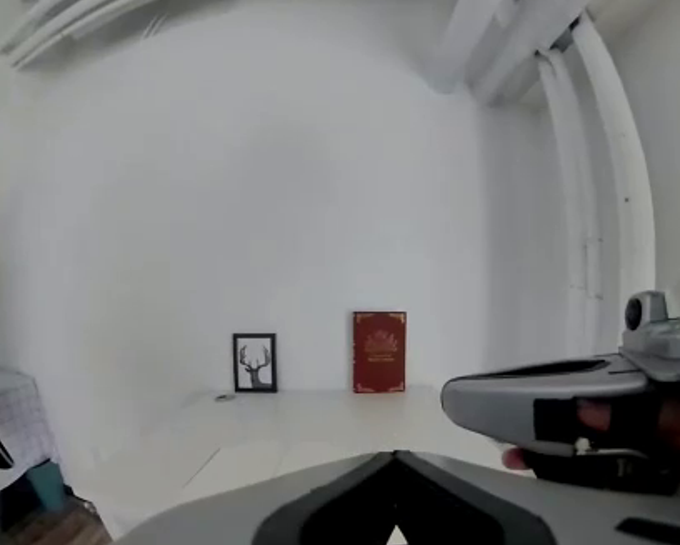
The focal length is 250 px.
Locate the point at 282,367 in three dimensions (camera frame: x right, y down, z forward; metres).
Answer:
(-0.204, 0.316, 0.819)

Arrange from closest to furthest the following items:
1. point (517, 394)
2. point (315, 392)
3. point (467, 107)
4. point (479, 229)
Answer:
1. point (517, 394)
2. point (315, 392)
3. point (479, 229)
4. point (467, 107)

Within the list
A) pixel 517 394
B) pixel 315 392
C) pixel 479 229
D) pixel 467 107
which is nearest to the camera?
pixel 517 394

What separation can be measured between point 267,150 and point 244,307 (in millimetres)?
589

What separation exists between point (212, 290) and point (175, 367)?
1.042ft

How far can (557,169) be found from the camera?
85.5 cm

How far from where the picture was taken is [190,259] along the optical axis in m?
0.896

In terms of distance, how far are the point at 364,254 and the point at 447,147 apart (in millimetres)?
566

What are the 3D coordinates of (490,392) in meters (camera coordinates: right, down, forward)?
(0.065, 0.051, 0.088)

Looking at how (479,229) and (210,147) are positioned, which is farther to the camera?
(210,147)

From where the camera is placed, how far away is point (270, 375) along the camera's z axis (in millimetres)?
805

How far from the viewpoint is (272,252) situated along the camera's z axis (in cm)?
88.6

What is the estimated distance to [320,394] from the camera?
76.0cm

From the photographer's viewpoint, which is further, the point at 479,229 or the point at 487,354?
the point at 479,229

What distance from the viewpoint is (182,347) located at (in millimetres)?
841

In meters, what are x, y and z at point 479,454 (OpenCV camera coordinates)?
(0.255, 0.338, 0.345)

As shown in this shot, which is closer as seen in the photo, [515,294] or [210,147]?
[515,294]

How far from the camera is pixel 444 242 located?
868 millimetres

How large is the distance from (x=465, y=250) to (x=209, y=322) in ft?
3.140

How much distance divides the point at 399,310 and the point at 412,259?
7.45 inches

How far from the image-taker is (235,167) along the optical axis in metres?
0.949

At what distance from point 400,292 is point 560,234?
75.4cm

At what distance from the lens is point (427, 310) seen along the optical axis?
82.8cm
